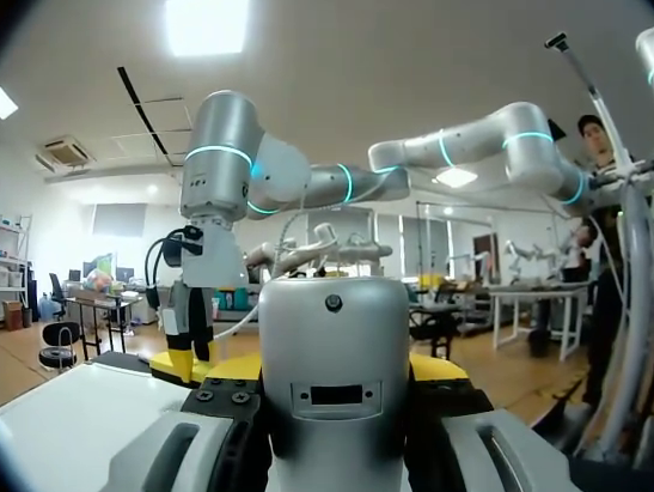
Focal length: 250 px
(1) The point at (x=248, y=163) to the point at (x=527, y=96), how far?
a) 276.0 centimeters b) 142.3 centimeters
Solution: a) 276.0 centimeters
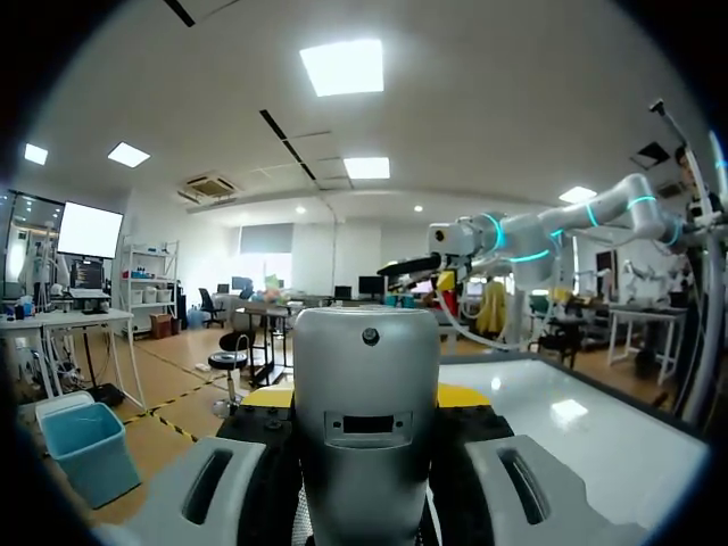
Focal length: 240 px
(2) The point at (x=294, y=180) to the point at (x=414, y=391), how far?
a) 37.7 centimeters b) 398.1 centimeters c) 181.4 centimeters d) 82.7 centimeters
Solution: b) 398.1 centimeters
